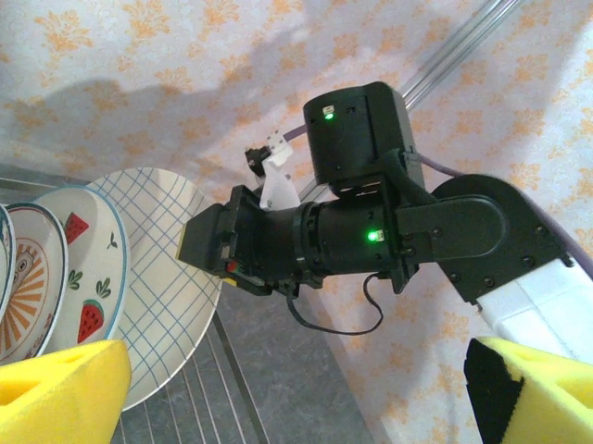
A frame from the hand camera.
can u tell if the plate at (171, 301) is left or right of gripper left
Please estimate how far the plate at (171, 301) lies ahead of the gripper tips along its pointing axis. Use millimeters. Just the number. 206
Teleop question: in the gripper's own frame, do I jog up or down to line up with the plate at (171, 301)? down
